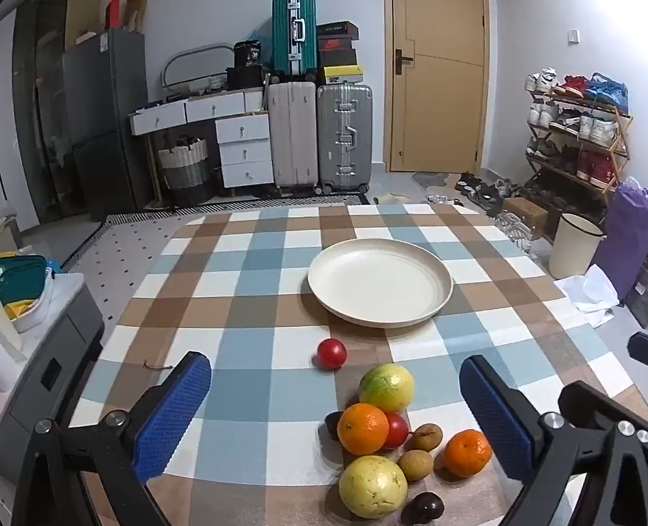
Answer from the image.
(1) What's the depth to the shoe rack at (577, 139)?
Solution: That's 99.7 cm.
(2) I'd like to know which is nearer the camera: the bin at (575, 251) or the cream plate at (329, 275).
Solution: It looks like the cream plate is nearer.
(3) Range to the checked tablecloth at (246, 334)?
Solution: Depth: 34.7 cm.
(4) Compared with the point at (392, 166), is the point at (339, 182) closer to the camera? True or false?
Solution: True
